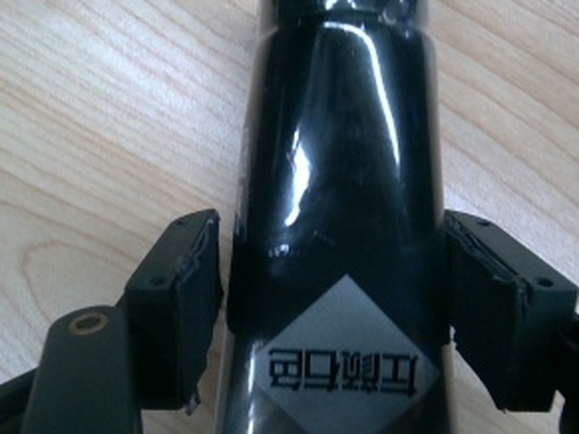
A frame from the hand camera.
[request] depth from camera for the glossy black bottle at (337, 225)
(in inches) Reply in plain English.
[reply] Close to 3.1 inches.
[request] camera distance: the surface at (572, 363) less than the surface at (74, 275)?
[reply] Yes
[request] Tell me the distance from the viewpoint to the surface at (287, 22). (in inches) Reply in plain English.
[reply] Estimated at 3.3 inches.
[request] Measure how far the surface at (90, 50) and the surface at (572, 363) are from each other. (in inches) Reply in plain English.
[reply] That's roughly 5.1 inches.
